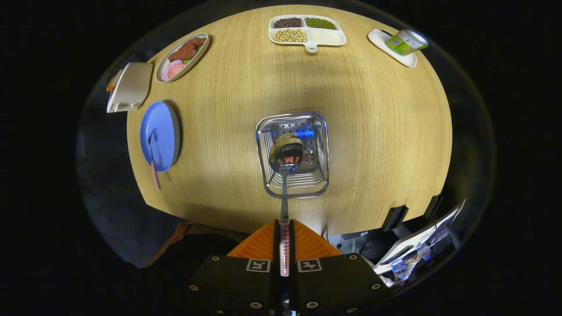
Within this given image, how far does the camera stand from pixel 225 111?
0.820ft

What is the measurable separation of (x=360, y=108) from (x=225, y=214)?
0.413 m

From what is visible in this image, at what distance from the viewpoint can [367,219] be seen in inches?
11.31

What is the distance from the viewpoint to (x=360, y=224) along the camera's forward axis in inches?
11.56

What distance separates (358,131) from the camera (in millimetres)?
233

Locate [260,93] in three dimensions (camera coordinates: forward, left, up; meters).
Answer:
(0.232, 0.045, 0.148)

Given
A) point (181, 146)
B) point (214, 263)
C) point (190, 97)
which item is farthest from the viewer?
point (181, 146)

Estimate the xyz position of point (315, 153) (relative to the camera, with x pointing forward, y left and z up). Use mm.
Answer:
(247, -55, 21)

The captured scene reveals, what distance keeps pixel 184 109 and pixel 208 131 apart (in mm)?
104

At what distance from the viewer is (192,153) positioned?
0.288 meters

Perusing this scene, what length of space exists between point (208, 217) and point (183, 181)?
0.450ft

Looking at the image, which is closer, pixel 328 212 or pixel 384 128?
pixel 384 128

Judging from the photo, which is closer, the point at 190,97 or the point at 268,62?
the point at 268,62

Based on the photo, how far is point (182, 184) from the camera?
0.324 metres

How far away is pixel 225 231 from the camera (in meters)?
0.353

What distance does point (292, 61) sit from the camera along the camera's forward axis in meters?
0.205

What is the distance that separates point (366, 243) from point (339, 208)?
0.596 meters

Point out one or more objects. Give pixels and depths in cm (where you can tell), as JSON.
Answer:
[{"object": "spoon", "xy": [286, 175]}, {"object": "blue plate", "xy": [164, 127], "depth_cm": 26.8}, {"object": "fork", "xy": [156, 178]}, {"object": "table", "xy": [360, 131], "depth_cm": 23.2}, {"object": "wire cutlery holder", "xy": [264, 158]}]
